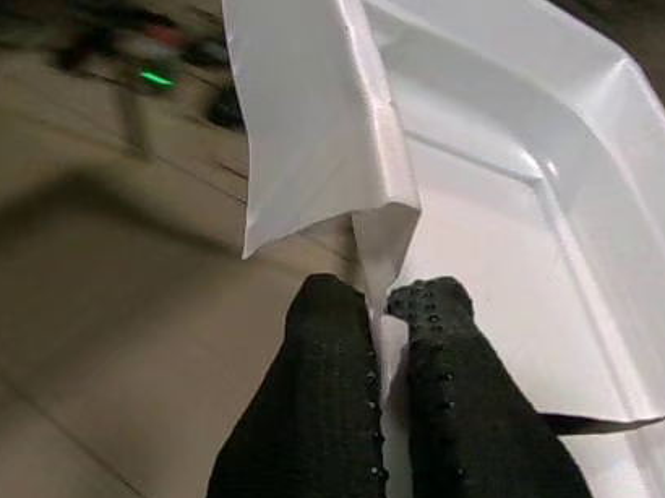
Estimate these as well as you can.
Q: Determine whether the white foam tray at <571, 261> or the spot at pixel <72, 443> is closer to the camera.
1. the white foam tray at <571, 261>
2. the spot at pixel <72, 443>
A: 1
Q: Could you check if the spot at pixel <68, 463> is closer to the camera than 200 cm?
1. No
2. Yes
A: 2
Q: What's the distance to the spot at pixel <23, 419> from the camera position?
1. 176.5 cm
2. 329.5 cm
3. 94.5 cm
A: 3
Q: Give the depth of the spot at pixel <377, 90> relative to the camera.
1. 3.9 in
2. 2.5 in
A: 1
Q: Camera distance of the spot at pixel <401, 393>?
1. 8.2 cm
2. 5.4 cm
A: 1
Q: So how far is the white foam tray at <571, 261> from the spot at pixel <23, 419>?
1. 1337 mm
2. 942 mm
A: 2
